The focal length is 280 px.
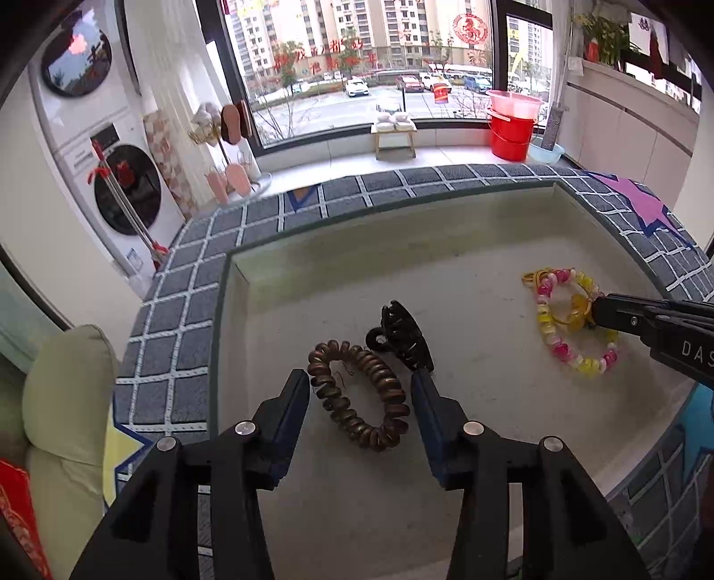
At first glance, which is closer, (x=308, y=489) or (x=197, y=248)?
(x=308, y=489)

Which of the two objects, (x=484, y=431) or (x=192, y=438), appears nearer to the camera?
(x=484, y=431)

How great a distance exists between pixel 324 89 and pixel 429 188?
5.593ft

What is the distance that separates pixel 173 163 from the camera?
1.186 m

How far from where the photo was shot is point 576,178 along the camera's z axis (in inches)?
10.01

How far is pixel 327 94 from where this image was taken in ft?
4.560

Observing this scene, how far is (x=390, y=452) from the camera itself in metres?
0.115

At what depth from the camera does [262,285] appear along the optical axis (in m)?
0.191

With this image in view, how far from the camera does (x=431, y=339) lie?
0.489ft

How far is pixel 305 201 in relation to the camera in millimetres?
265

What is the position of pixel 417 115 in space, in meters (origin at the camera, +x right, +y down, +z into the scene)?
(0.388, -1.289, 1.521)

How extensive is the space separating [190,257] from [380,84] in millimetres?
1796

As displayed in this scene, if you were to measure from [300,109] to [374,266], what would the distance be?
1.825 metres

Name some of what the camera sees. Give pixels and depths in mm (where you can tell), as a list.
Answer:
- brown coil hair tie (359, 397)
- shallow tray (446, 250): 189 mm

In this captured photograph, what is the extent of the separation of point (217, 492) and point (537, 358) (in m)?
0.158

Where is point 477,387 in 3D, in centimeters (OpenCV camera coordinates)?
(6.0, 4.2, 12.8)

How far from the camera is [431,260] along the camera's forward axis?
186 mm

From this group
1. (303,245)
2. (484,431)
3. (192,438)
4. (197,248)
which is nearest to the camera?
(484,431)
